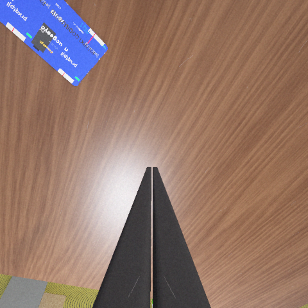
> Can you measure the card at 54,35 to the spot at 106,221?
27 cm
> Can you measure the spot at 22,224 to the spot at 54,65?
28 cm
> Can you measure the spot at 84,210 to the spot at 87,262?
16 cm
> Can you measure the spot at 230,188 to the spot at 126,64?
23 cm
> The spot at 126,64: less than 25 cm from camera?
yes
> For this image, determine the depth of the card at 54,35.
18 cm
